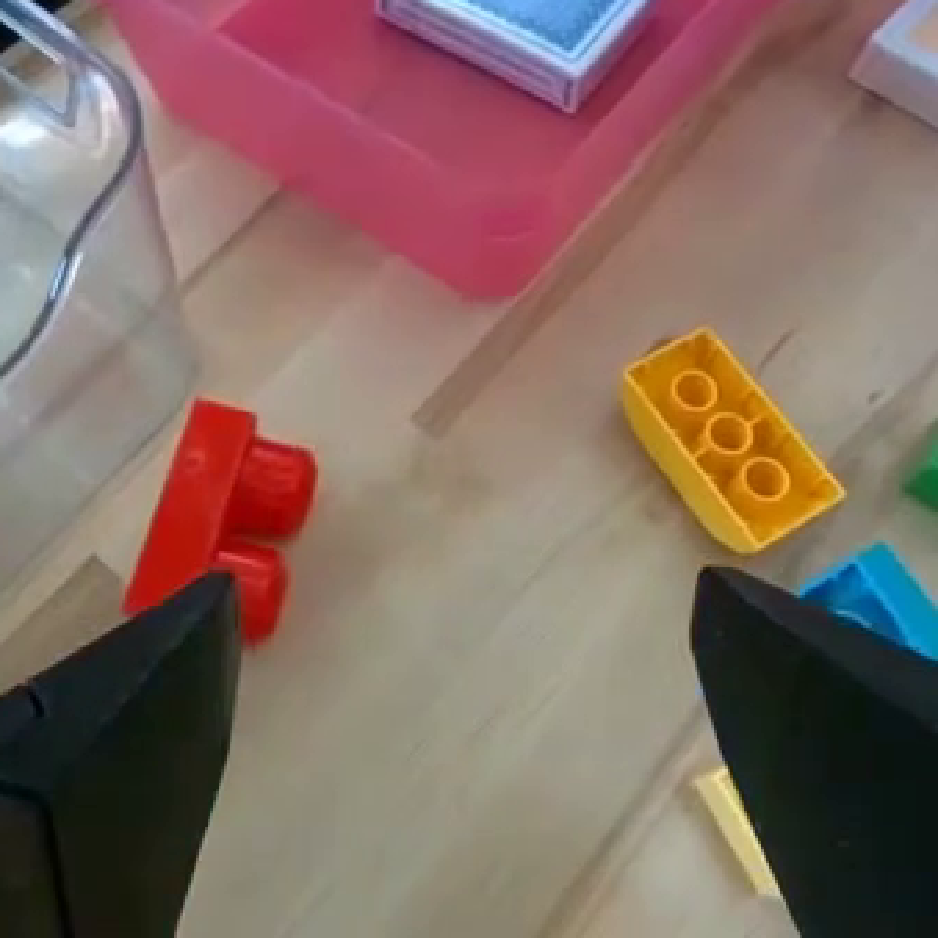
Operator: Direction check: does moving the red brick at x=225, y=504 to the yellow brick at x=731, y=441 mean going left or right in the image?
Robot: right
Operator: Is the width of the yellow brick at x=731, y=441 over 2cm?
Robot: yep
